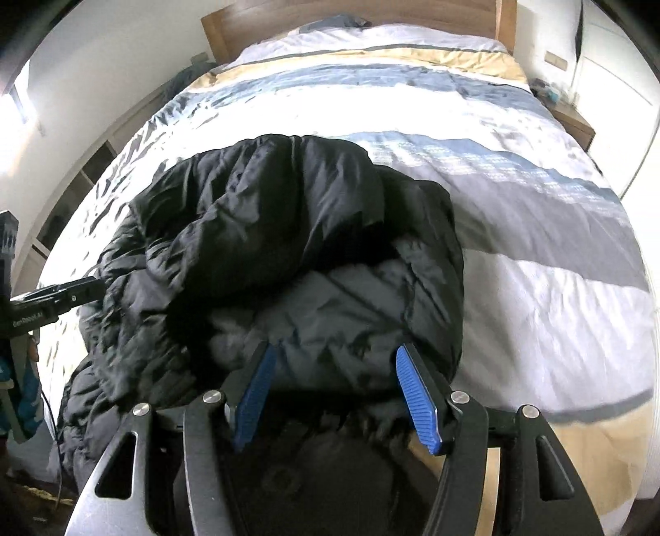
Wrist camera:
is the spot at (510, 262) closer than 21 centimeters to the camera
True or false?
False
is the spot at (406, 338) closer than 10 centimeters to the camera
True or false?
False
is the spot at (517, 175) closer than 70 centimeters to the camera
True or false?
True
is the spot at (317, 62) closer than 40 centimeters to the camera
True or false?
False
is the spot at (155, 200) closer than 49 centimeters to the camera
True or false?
True
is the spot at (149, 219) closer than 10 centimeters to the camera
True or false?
False
